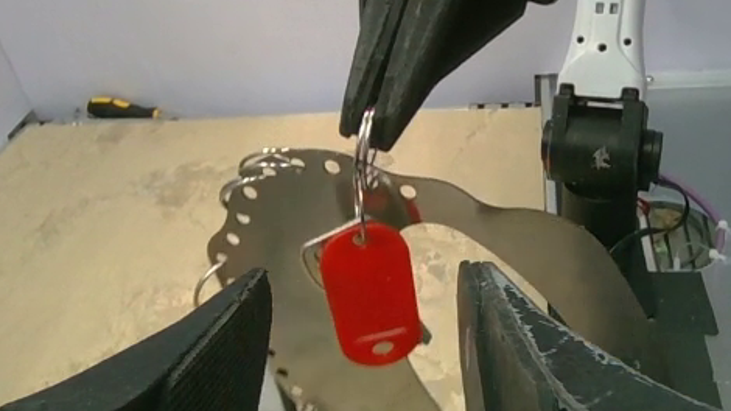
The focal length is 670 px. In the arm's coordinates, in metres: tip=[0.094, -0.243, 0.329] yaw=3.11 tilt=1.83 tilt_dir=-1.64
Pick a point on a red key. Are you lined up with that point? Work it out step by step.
Red key: pixel (367, 281)
Spot straight below the gripper: below the picture
Offset right in the picture ≈ -0.004 m
Offset up in the picture ≈ 0.011 m
Picture right, in the arm's axes = (cos(yaw), sin(yaw)) = (cos(3.11), sin(3.11)) = (-1.000, 0.032)
Picture up, in the arm's axes = (-sin(yaw), cos(yaw)) = (-0.032, -1.000)
Move = offset right × picture right + offset up × picture up = -0.004 × (-1.000, 0.032) + 0.011 × (-0.032, -1.000) = (0.004, -0.011) m
Goal = tip + move = (0.094, -0.243) + (0.004, -0.011) = (0.098, -0.254) m
Length of the move = √(0.004² + (-0.011)²) = 0.012 m
Lined up (within 0.02 m)? 0.012 < 0.02, so yes
